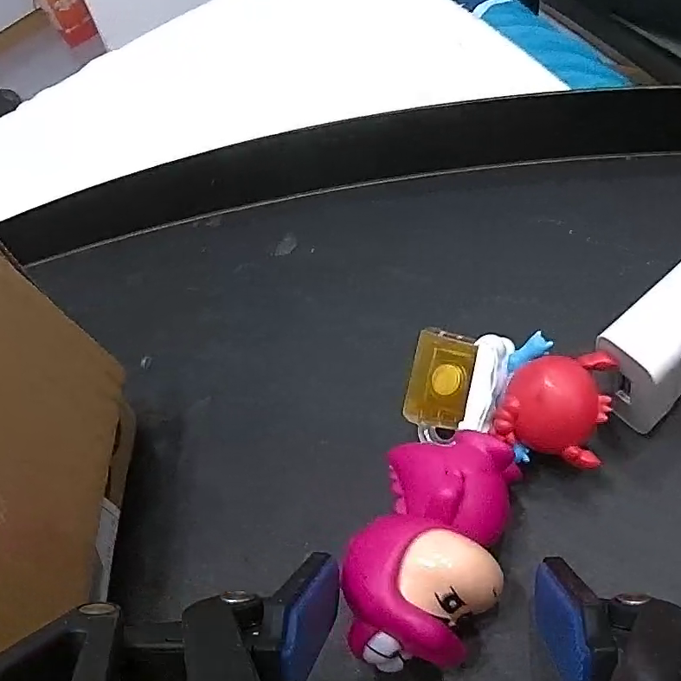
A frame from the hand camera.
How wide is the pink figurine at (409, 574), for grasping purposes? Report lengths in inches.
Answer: ~1.0 inches
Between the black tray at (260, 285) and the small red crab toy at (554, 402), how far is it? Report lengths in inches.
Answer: ~5.5 inches
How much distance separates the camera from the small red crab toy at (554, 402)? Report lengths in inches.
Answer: ~6.5 inches
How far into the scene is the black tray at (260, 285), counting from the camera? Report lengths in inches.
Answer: ~9.8 inches
